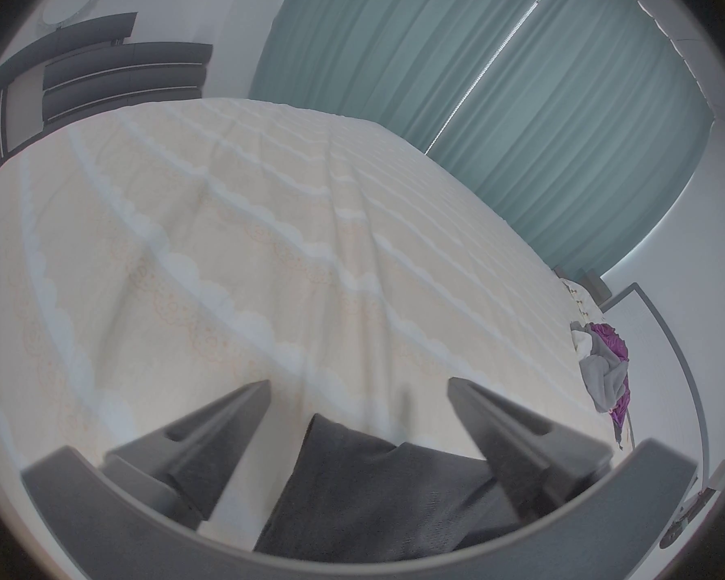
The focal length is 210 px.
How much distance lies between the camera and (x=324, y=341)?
0.401 feet

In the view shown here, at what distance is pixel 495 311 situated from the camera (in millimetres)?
261

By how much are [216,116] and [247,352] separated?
1.240ft

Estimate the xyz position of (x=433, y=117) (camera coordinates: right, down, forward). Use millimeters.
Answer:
(453, -1077, 1046)

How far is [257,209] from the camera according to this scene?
158 millimetres

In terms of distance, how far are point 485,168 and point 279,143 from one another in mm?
1364

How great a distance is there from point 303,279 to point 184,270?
0.246 ft

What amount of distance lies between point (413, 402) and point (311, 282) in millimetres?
104

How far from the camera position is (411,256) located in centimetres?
22.9

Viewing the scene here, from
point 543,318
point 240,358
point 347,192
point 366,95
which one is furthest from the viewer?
point 366,95

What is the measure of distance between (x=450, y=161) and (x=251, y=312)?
1492mm

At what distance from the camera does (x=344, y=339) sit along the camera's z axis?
12.9 cm

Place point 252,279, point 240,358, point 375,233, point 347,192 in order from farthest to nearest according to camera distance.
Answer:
point 347,192
point 375,233
point 252,279
point 240,358

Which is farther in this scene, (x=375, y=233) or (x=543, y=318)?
(x=543, y=318)

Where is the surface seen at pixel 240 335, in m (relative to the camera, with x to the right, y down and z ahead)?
(-0.064, 0.024, 0.100)

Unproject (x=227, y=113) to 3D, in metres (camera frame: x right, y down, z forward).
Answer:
(-0.234, -0.304, 0.254)

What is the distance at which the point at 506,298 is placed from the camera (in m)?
0.308

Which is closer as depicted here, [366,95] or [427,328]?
[427,328]

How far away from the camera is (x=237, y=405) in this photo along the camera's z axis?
6.7cm

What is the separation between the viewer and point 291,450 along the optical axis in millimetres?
81

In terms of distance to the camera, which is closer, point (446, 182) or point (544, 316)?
point (544, 316)

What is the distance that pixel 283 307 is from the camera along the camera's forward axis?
0.122 metres

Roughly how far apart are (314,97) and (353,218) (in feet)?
5.710
